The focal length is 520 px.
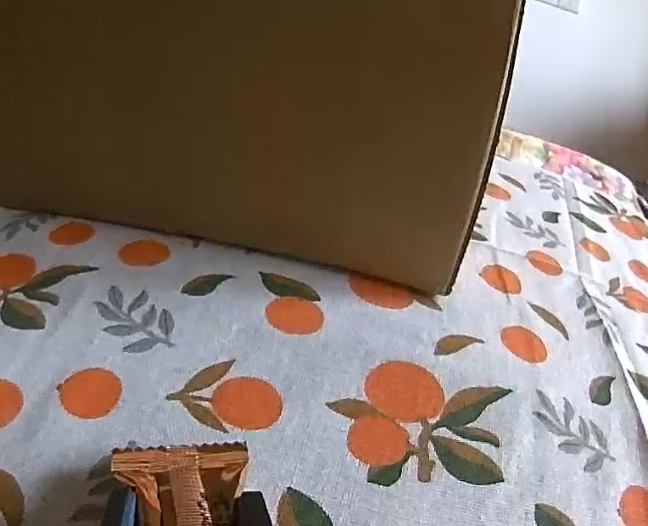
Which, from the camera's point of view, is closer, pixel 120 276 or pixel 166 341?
pixel 166 341

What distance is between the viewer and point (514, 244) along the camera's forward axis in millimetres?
258

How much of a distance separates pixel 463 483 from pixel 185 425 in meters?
0.08

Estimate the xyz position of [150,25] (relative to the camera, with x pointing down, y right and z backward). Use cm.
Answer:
(-8.5, -5.4, -16.2)

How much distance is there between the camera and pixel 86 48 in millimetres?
169

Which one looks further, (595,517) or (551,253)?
(551,253)

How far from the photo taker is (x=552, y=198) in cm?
31.9

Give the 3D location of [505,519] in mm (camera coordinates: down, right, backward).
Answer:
(68, 56, -132)

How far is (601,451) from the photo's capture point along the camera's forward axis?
15.8cm

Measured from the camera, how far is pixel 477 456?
14.8cm

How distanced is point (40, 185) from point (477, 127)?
184 millimetres

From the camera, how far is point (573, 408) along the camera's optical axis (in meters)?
0.17

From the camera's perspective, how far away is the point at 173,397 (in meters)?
0.15

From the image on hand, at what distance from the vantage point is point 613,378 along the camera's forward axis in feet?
0.62

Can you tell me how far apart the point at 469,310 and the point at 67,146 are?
0.581ft

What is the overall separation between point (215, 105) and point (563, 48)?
1.96 metres

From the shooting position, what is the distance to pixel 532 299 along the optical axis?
22.1 cm

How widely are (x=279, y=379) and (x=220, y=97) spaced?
0.322 feet

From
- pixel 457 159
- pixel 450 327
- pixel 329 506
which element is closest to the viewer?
pixel 329 506

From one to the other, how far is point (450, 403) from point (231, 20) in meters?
0.14

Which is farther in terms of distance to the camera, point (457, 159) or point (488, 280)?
point (488, 280)

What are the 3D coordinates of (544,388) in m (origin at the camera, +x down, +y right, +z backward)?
(0.041, 0.083, -0.177)

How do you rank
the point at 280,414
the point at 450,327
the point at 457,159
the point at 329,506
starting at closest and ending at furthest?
the point at 329,506, the point at 280,414, the point at 457,159, the point at 450,327
